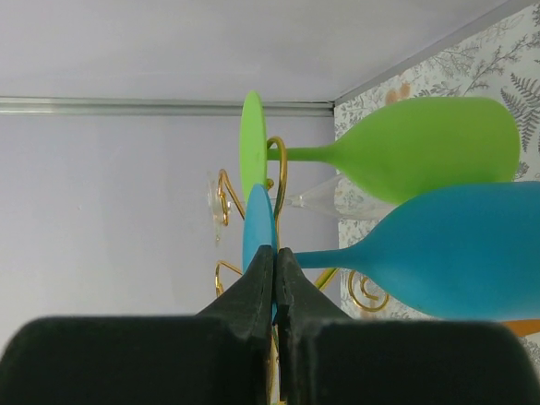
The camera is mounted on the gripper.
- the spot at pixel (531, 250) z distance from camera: 0.166 m
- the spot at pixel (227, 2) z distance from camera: 0.398 m
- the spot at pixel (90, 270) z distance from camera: 0.804 m
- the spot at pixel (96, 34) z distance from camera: 0.465 m
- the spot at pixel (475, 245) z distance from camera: 0.168 m
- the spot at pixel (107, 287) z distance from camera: 0.812 m
